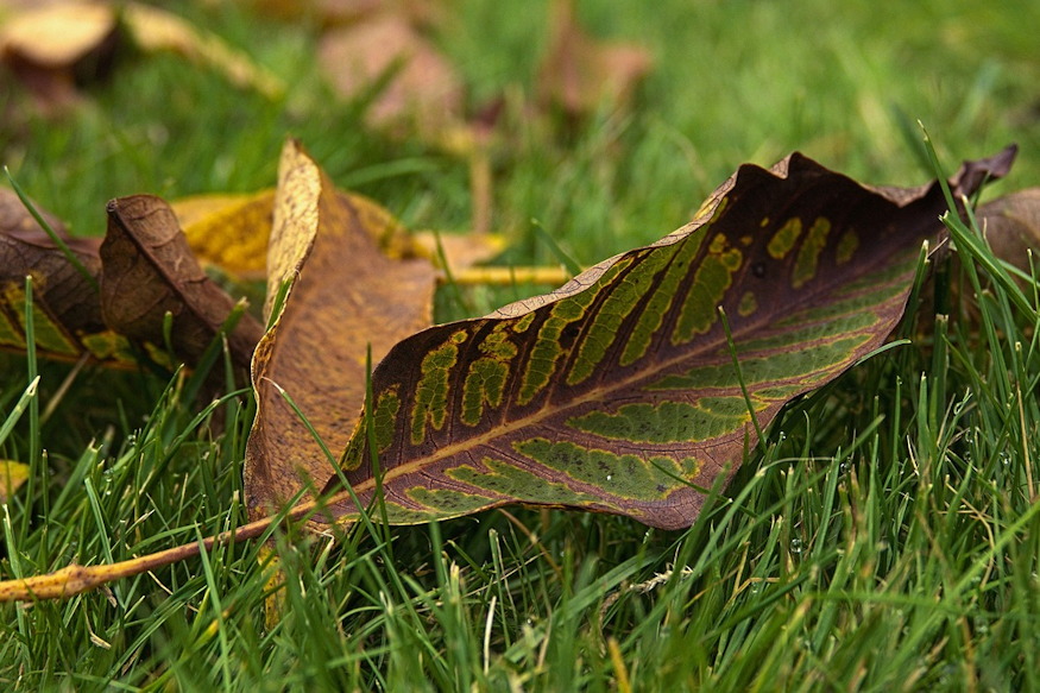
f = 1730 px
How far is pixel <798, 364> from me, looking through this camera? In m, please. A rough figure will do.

0.27 m

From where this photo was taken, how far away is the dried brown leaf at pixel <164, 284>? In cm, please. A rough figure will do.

28 cm

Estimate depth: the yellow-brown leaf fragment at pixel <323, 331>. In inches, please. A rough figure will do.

11 in

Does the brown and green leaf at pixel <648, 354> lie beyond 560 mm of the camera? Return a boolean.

false

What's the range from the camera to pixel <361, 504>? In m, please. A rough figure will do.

0.26 m

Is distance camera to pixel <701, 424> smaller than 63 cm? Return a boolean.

true

